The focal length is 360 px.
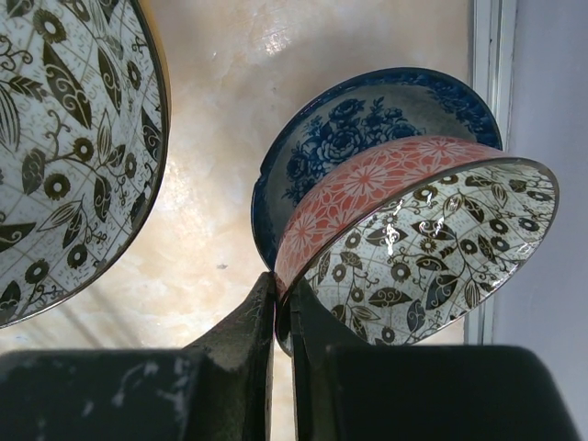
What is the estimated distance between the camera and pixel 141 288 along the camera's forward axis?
0.230m

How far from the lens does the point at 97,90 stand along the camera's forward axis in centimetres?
11.1

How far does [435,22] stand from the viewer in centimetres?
17.8

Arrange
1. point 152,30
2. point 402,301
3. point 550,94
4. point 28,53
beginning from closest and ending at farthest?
point 152,30, point 28,53, point 402,301, point 550,94

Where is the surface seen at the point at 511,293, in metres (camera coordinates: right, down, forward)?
(0.201, 0.065, 0.330)

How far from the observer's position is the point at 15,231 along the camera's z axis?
0.114 meters

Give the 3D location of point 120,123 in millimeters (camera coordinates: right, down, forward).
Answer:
(-52, -30, 108)

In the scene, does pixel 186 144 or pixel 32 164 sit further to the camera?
pixel 186 144

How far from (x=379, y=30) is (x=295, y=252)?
0.421 ft

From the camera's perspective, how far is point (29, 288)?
3.92 inches

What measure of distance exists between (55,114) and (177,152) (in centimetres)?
7.4

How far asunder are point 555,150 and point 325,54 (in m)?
0.162

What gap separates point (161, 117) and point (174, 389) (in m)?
0.074

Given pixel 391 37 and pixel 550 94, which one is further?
pixel 550 94

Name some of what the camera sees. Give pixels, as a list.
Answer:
- dark blue flowered bowl (367, 119)

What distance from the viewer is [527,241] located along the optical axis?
0.147m

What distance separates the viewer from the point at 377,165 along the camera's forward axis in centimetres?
10.9

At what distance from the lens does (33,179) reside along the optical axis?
11.9 cm
